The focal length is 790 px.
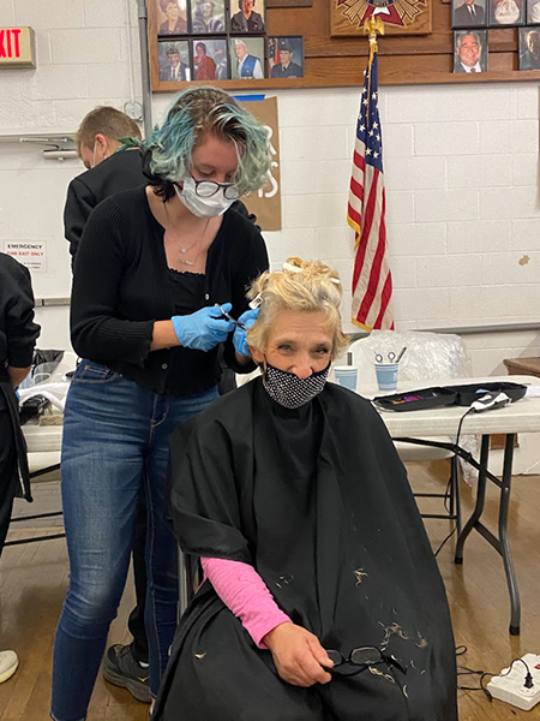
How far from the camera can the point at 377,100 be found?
405 centimetres

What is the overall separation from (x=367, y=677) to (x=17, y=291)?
4.47ft

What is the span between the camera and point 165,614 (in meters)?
1.78

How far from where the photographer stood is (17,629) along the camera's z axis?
2.66 m

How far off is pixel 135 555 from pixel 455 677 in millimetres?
1166

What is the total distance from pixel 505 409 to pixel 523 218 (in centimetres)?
224

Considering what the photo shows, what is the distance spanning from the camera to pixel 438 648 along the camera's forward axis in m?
1.41

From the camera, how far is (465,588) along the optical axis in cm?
284

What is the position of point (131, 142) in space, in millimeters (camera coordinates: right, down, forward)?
(-438, -689, 2492)

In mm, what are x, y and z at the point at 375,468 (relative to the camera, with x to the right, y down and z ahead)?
(214, 219, 1604)

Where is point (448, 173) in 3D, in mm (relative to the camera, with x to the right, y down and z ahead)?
(971, -1017, 4293)

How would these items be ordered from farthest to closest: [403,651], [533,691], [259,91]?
[259,91], [533,691], [403,651]

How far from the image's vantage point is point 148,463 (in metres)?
1.72

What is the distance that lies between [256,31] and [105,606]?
3344mm

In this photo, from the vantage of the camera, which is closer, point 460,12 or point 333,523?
point 333,523

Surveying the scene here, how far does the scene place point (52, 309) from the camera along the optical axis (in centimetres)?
415

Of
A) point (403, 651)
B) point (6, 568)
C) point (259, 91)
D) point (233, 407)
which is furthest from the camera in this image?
point (259, 91)

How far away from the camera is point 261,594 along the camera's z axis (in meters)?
1.41

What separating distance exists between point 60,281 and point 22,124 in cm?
82

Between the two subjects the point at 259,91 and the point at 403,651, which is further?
the point at 259,91

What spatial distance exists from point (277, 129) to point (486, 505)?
219 cm

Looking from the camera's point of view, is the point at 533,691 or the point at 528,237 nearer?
the point at 533,691

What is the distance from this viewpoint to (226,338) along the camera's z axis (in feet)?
5.32
